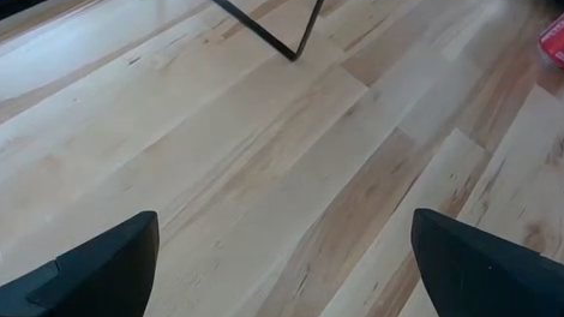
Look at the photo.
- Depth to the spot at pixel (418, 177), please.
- ~0.356m
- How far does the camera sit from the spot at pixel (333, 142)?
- ~0.351m
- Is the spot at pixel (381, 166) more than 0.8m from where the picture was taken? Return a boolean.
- False
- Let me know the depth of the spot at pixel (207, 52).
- ~0.365m
